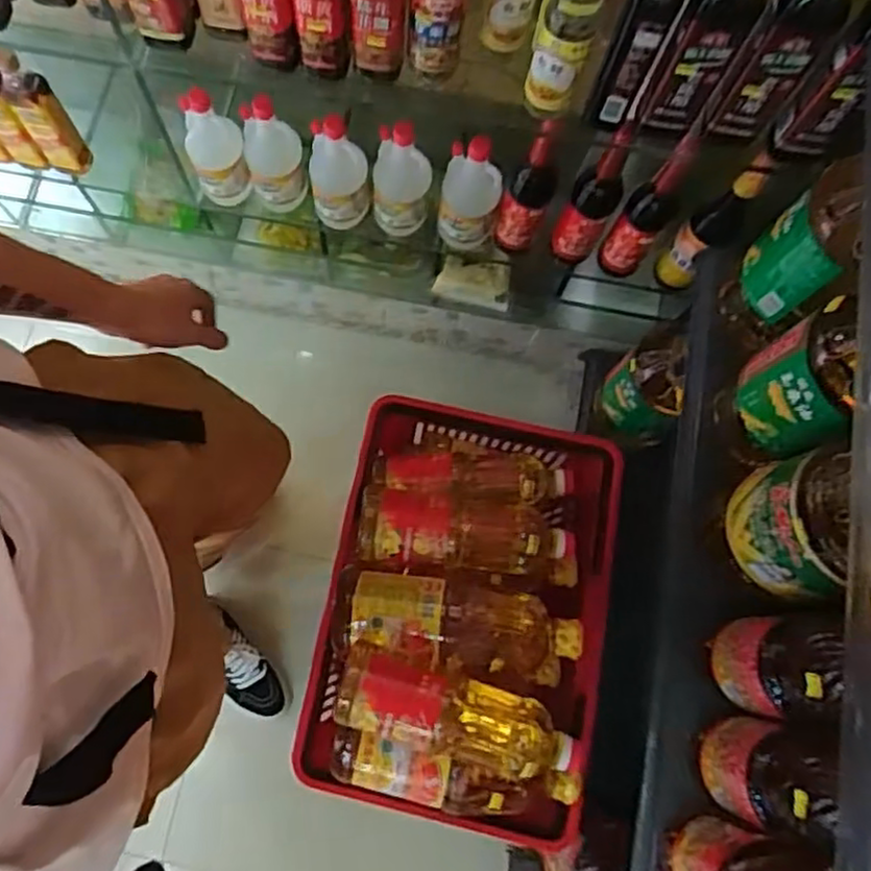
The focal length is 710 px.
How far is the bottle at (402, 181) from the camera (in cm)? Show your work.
Endpoints: (402, 121), (402, 240)
True span ≈ 18.6 cm
Span in pixels = 240 − 121 = 119 px
Depth = focal length × true span ÷ span in pixels = 710 × 18.6 ÷ 119 = 111.0 cm
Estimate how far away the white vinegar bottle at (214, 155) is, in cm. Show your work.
Endpoints: (203, 90), (223, 208)
True span ≈ 19.4 cm
Span in pixels = √((223 − 203)² + (208 − 90)²) = 120 px
Depth = focal length × true span ÷ span in pixels = 710 × 19.4 ÷ 120 = 114.8 cm
